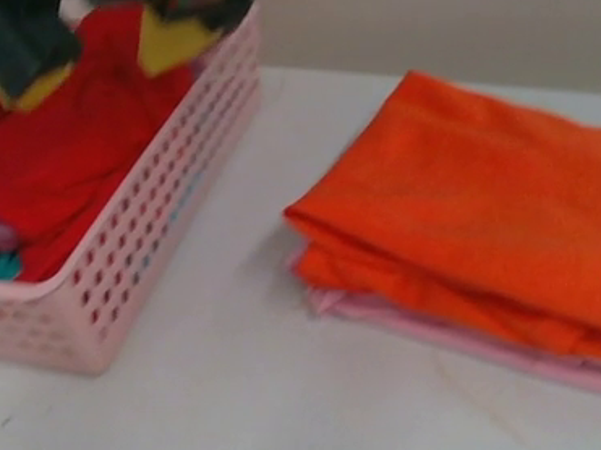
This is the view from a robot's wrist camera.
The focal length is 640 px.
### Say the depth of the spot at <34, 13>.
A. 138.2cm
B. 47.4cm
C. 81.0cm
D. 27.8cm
D

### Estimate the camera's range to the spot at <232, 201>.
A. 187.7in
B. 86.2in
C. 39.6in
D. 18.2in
D

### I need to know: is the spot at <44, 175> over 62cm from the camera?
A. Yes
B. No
B

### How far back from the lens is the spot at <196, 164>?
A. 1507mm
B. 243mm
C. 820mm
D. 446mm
D

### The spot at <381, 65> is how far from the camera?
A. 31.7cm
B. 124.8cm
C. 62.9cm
C

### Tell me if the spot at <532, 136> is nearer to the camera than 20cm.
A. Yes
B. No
B

